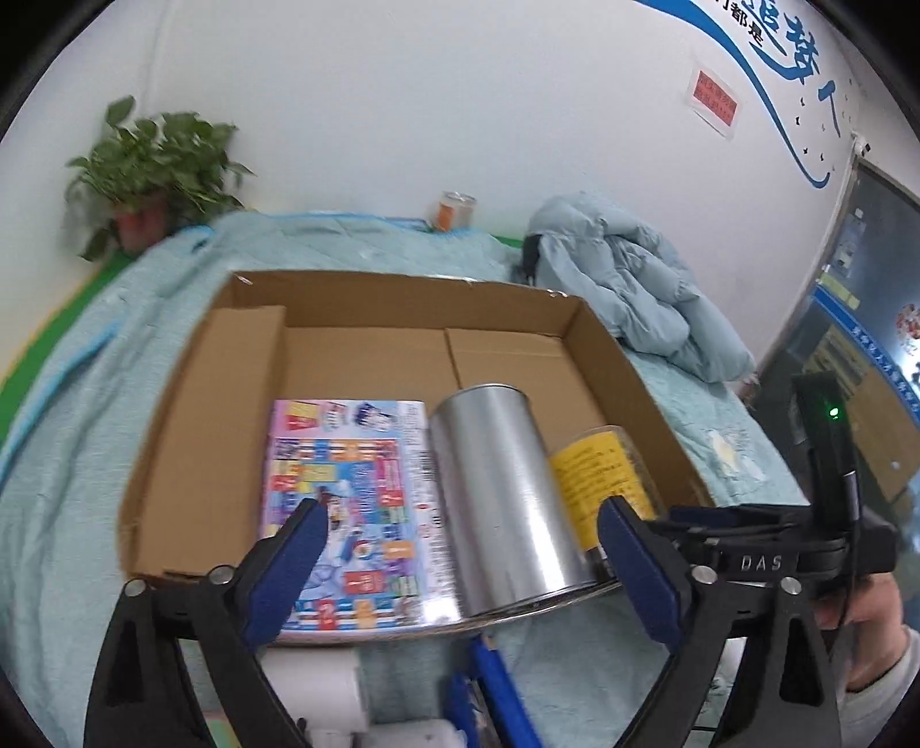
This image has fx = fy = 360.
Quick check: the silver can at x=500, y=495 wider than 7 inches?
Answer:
no
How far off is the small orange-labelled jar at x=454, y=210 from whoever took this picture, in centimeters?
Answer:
Maybe 73.8 centimeters.
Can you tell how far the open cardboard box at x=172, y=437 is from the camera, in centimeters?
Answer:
I'd estimate 18.4 centimeters.
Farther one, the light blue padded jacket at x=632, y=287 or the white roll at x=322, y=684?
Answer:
That would be the light blue padded jacket.
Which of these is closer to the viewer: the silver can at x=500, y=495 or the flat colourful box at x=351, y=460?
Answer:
The silver can is closest.
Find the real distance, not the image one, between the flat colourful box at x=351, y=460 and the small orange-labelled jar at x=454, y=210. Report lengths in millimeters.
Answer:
The distance is about 692 millimeters.
